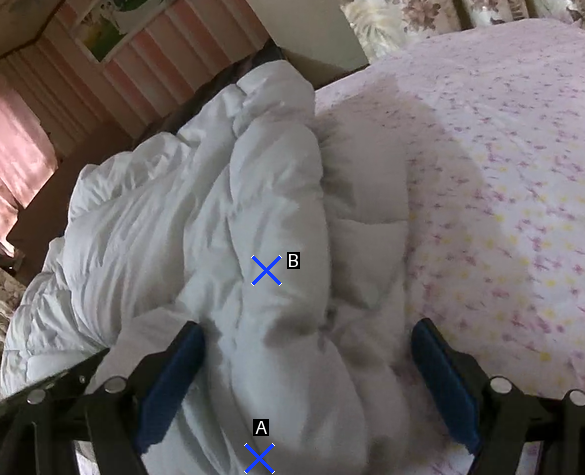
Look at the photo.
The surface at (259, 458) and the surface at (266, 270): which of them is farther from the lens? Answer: The surface at (266, 270) sits farther back.
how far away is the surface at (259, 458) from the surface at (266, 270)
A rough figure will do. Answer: That's roughly 6 centimeters.
